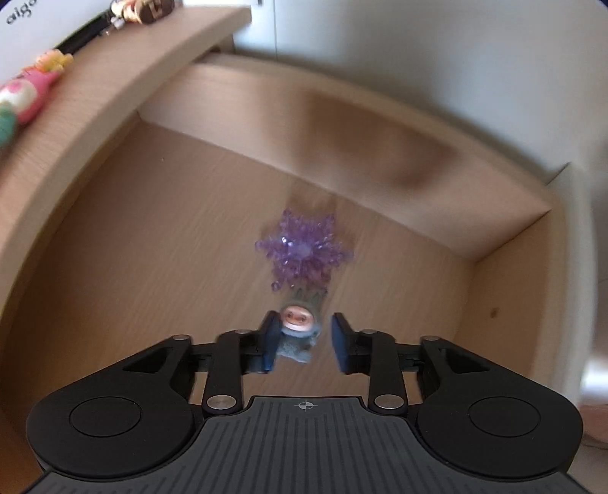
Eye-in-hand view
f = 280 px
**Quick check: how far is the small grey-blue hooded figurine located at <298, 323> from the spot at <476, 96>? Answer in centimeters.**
17.8

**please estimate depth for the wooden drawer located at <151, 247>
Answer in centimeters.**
20.2

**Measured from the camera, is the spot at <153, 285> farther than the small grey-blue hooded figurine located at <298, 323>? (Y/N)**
Y.

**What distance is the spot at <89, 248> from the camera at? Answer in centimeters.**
20.1

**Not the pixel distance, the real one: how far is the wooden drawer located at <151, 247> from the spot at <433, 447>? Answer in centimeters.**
21.8

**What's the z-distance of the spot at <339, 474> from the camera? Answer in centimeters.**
4.0

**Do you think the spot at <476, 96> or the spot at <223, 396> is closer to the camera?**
spot at <223, 396>

